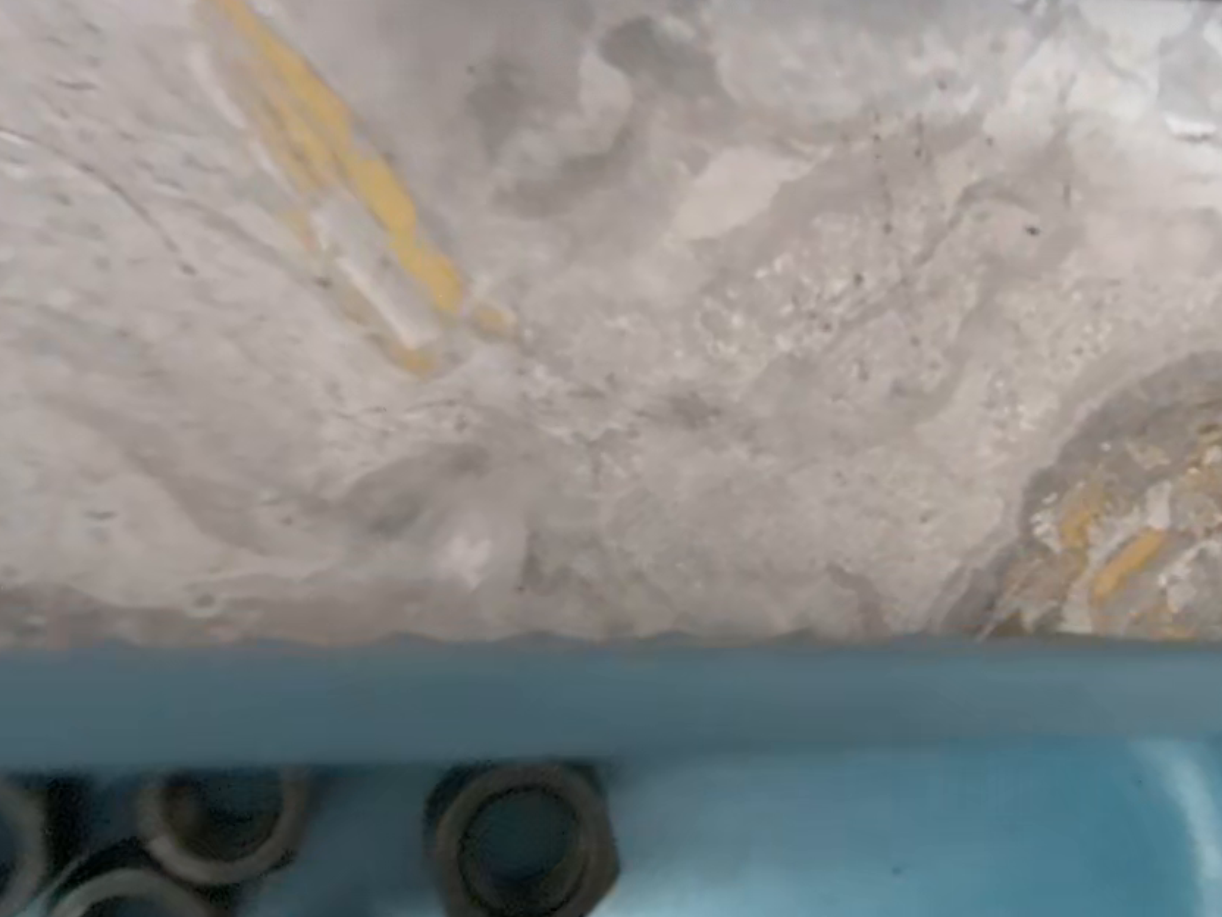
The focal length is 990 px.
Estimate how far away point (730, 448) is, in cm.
12.5
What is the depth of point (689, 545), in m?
0.125
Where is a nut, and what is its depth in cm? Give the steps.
Location: (525, 842)
Edge pixels: (431, 867), (615, 847)
Span in the image = √((615 − 431)² + (867 − 847)²) = 185 px
Actual span ≈ 2.0 cm
Depth = focal length × actual span ÷ span in the image = 990 × 2.0 ÷ 185 = 10.7 cm
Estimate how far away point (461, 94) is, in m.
0.116
